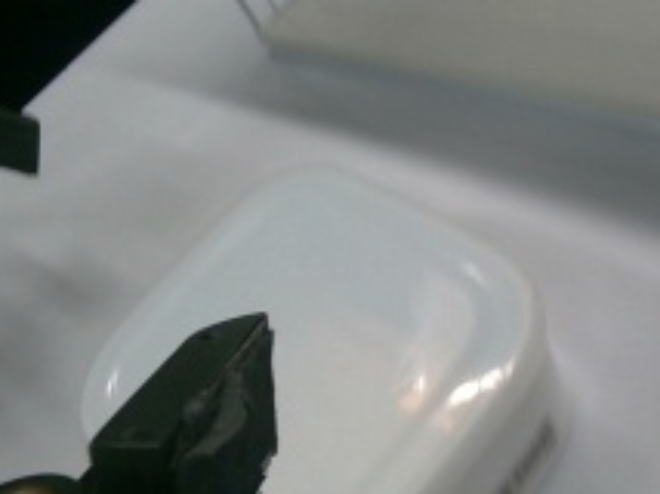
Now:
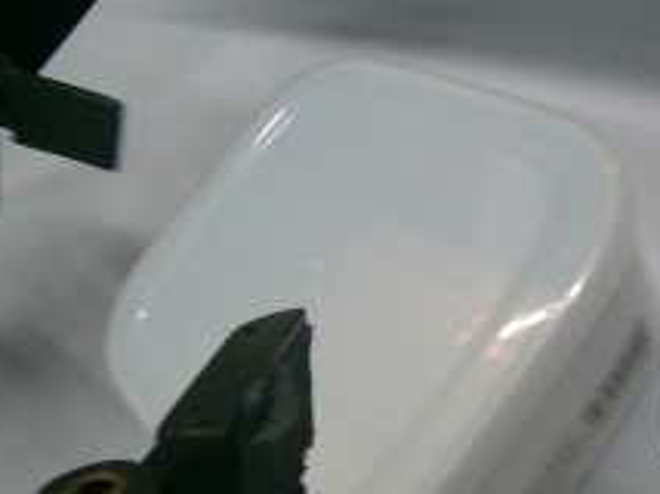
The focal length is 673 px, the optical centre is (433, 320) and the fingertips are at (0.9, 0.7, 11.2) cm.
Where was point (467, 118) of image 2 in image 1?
[418, 236]
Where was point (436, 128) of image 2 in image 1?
[392, 240]
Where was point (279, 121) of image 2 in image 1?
[257, 216]
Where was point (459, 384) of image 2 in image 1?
[403, 450]
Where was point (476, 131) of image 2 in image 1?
[424, 247]
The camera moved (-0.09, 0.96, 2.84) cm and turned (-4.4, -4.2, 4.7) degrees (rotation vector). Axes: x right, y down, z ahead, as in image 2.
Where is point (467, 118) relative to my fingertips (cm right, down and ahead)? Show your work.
In image 1: (418, 236)
Lens distortion: small
Without the rotation = (418, 236) rotated by (4.4, 4.2, -4.7) degrees = (458, 182)
Parallax in y = 182 − 118 = 64 px
Pixels from centre = 182 − 320 = -138 px
Depth = (focal length × move down − pixels from centre × move ahead) ÷ parallax = (673 × 0.96 − (-138) × 2.84) ÷ 64 = (646.08 − (-391.92)) ÷ 64 = 1038 ÷ 64 = 16.2 cm
Right of the camera = (x − centre x) × depth ÷ focal length = (467 − 433) × 16.2 ÷ 673 = 0.8 cm
Down from the camera = (y − centre y) × depth ÷ focal length = (118 − 320) × 16.2 ÷ 673 = -4.9 cm
Offset = (right, down, depth) − fingertips = (0.8, -4.9, 16.2) − (0.9, 0.7, 11.2) = (-0.1, -5.6, 5.0) cm
Would closing now pinch that exact spot? no
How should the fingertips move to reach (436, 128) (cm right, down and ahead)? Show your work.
In image 1: (392, 240)
Lens distortion: small
Without the rotation = (392, 240) rotated by (4.4, 4.2, -4.7) degrees = (433, 189)
Parallax in y = 189 − 128 = 61 px
Pixels from centre = 189 − 320 = -131 px
Depth = (focal length × move down − pixels from centre × move ahead) ÷ parallax = (673 × 0.96 − (-131) × 2.84) ÷ 61 = (646.08 − (-372.04)) ÷ 61 = 1018.12 ÷ 61 = 16.7 cm
Right of the camera = (x − centre x) × depth ÷ focal length = (436 − 433) × 16.7 ÷ 673 = 0.1 cm
Down from the camera = (y − centre y) × depth ÷ focal length = (128 − 320) × 16.7 ÷ 673 = -4.8 cm
Offset = (right, down, depth) − fingertips = (0.1, -4.8, 16.7) − (0.9, 0.7, 11.2) = (-0.8, -5.5, 5.5) cm
Would closing now pinch that exact spot? no
